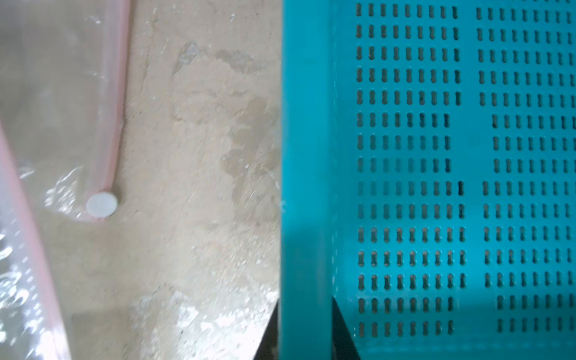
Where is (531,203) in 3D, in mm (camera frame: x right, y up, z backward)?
(160, -14, -141)

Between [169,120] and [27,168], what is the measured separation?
0.104m

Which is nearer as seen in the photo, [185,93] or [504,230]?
[504,230]

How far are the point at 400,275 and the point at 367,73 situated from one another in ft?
0.385

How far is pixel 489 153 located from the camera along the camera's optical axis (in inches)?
5.58

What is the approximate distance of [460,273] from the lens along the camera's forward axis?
138 millimetres

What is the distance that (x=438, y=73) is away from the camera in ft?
0.463

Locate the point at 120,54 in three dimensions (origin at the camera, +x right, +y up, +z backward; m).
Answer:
(-0.120, 0.085, -0.176)

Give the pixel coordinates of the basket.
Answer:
(307, 114)

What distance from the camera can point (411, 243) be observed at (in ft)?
0.452

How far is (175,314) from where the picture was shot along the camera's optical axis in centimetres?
17.2

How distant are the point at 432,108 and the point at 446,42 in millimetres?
42

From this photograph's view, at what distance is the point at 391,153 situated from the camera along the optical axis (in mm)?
140

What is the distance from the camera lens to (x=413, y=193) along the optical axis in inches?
5.51

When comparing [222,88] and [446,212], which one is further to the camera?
[222,88]

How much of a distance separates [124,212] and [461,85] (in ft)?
0.801

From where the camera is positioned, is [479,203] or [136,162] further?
[136,162]

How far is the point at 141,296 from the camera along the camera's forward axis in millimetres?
173
